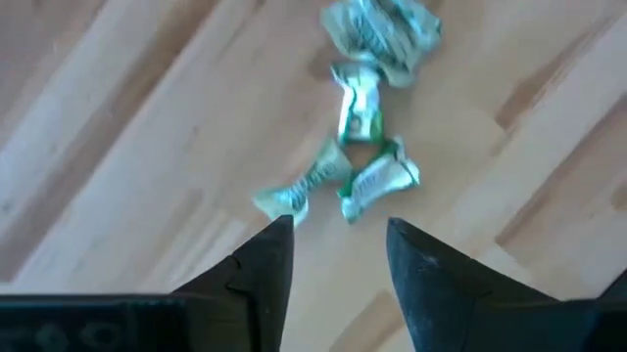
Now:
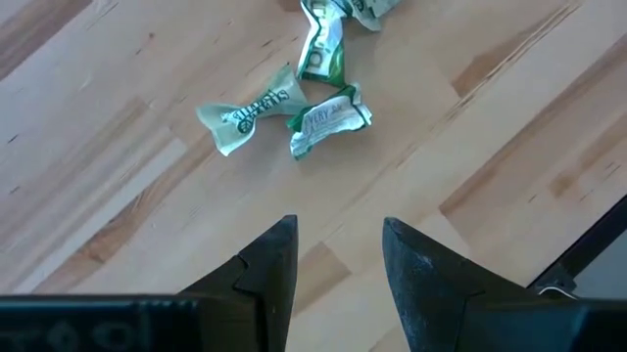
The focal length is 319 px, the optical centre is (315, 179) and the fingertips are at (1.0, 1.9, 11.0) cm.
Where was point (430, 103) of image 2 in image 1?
[475, 141]
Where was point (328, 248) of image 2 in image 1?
[389, 293]
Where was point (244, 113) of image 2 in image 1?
[295, 192]
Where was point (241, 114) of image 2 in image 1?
[293, 193]
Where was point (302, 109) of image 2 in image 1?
[349, 175]
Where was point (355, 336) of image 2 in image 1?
out of view
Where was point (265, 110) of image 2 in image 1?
[314, 186]
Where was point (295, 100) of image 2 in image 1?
[341, 169]
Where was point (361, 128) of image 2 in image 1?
[409, 185]
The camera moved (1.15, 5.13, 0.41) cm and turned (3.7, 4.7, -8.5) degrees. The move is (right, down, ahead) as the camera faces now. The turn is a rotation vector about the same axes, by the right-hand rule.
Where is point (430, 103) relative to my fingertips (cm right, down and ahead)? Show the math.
In image 1: (475, 141)
Lens distortion: small
Corrected for the turn = (475, 141) rotated by (-3.7, -4.7, 8.5) degrees = (445, 184)
Disparity in y = 184 − 103 = 81 px
Pixels from centre = 184 − 179 = 5 px
Depth = (focal length × move down − pixels from centre × move ahead) / disparity = (319 × 5.13 − 5 × 0.41) / 81 = (1636.47 − 2.05) / 81 = 1634.42 / 81 = 20.2 cm
Right of the camera = (x − centre x) × depth / focal length = (430 − 315) × 20.2 / 319 = 7.3 cm
Down from the camera = (y − centre y) × depth / focal length = (103 − 179) × 20.2 / 319 = -4.8 cm
From the fingertips = (right, down, depth) − fingertips = (7.3, -4.8, 20.2) − (1.0, 1.9, 11.0) = (6.3, -6.7, 9.2) cm
Is that point where the fingertips would close? no
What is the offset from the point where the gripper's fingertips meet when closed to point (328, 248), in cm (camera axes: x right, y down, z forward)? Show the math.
In image 1: (389, 293)
Lens distortion: small
Corrected for the turn = (389, 293) rotated by (-3.7, -4.7, 8.5) degrees = (344, 323)
Disparity in y = 323 − 248 = 75 px
Pixels from centre = 323 − 179 = 144 px
Depth = (focal length × move down − pixels from centre × move ahead) / disparity = (319 × 5.13 − 144 × 0.41) / 75 = (1636.47 − 59.04) / 75 = 1577.43 / 75 = 21.0 cm
Right of the camera = (x − centre x) × depth / focal length = (328 − 315) × 21.0 / 319 = 0.9 cm
Down from the camera = (y − centre y) × depth / focal length = (248 − 179) × 21.0 / 319 = 4.5 cm
From the fingertips = (right, down, depth) − fingertips = (0.9, 4.5, 21.0) − (1.0, 1.9, 11.0) = (-0.1, 2.6, 10.0) cm
Is that point where the fingertips would close? no
